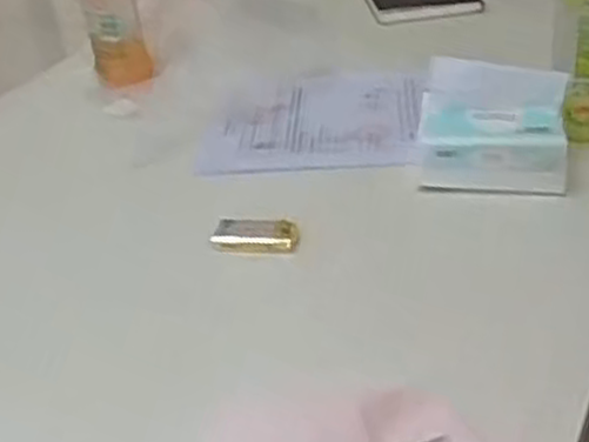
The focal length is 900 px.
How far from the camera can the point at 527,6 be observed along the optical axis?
3.741 ft

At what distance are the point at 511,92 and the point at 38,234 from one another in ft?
2.027

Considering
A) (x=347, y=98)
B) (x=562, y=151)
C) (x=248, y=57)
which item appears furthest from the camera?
(x=248, y=57)

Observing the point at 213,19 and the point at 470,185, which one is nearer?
the point at 470,185

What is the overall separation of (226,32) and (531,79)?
370 mm

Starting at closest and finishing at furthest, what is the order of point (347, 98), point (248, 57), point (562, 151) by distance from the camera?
point (562, 151)
point (347, 98)
point (248, 57)

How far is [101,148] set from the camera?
1050 millimetres

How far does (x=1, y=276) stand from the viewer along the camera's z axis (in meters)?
1.137

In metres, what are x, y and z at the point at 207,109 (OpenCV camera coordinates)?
(-0.089, -0.115, 0.941)

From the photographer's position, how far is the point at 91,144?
3.432ft

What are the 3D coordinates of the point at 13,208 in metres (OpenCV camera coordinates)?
(-0.329, -0.015, 1.097)

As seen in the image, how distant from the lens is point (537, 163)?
750 millimetres

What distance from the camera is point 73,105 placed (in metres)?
1.011

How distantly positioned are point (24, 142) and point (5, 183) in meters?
0.063

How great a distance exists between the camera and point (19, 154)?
3.472 ft

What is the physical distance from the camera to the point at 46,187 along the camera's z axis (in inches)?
42.69

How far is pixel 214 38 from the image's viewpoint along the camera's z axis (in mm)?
995

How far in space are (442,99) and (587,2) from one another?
151mm

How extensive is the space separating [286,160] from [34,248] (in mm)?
407

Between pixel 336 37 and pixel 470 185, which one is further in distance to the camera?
pixel 336 37

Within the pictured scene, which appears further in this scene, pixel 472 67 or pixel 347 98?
pixel 347 98

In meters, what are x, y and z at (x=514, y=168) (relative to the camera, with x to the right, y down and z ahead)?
(0.190, -0.045, 0.762)

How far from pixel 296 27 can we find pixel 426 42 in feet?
0.709
